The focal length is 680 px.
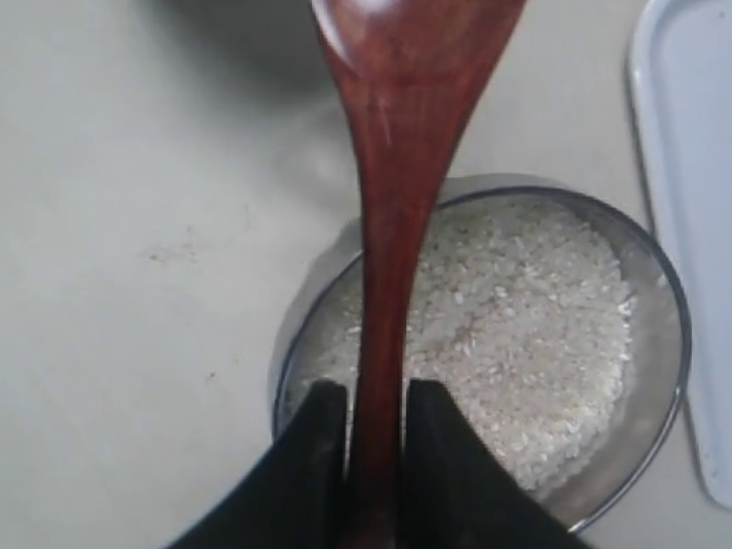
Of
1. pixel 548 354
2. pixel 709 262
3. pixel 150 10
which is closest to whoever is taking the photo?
pixel 150 10

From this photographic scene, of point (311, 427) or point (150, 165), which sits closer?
point (311, 427)

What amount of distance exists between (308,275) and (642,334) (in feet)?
0.407

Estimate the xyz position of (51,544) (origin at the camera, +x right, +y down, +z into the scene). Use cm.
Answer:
(-12.4, 10.6, 28.0)

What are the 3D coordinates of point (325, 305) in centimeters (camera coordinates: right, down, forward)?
(-1.2, 0.9, 20.0)

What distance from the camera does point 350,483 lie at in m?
0.102

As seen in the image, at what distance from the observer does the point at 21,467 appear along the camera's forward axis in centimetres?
26.5

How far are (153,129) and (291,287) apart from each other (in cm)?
7.5

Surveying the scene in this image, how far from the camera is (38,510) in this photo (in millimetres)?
273

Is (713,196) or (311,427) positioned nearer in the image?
(311,427)

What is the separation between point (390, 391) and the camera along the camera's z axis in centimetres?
10.2

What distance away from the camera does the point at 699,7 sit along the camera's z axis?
0.254m

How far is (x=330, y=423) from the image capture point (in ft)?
0.326

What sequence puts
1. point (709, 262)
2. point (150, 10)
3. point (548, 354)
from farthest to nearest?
point (709, 262) → point (548, 354) → point (150, 10)

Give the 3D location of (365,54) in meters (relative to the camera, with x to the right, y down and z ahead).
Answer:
(0.000, -0.031, 0.094)

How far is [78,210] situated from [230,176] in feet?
0.170

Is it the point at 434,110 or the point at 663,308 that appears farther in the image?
the point at 663,308

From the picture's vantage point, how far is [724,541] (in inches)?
14.39

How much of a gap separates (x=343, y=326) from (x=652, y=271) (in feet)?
0.336

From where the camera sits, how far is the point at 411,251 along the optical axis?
0.100 metres

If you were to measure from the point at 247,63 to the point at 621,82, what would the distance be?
0.462 feet

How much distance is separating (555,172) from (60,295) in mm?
189

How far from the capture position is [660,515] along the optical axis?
0.348 m
